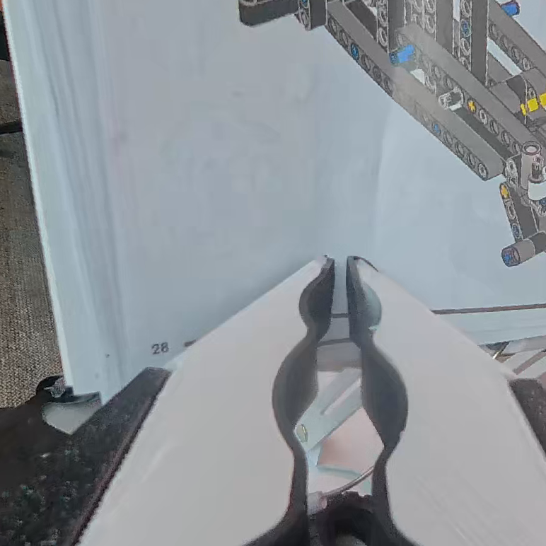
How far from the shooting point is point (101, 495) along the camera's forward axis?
2.98 inches

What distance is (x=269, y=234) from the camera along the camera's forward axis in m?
0.14

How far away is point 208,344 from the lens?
104 millimetres

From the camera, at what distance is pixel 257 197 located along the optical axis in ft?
0.45

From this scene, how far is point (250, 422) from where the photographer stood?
0.281ft

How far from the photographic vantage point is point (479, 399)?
86 mm

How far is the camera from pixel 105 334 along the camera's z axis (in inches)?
5.12
